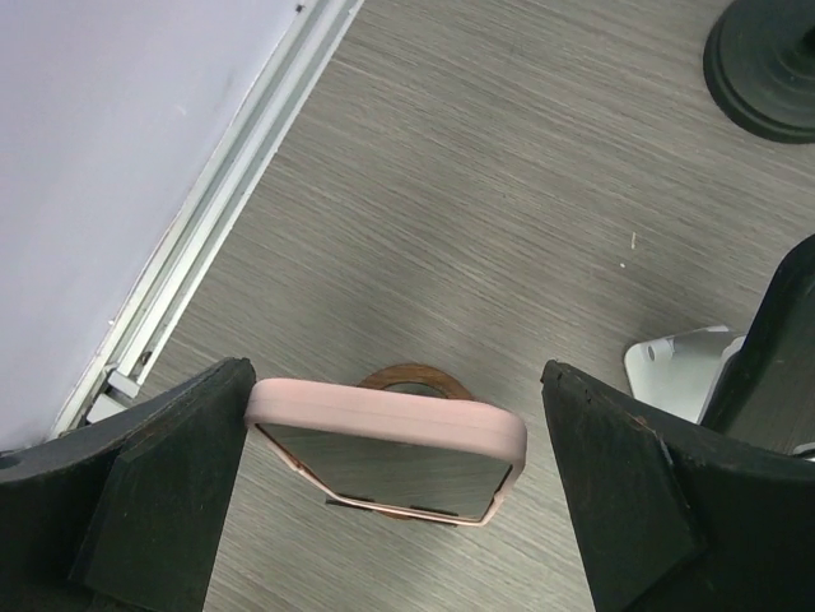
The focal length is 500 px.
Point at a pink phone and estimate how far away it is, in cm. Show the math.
Location: (400, 455)
Edges: (267, 439), (521, 470)
Span in the image = sqrt((521 - 267)**2 + (470 - 439)**2) = 256 px
Actual span ~ 7.0 cm
Distance from the camera = focal length * actual span / span in the image = 500 * 7.0 / 256 = 13.7 cm
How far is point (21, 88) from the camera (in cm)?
24.9
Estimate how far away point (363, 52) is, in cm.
35.3
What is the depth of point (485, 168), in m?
0.332
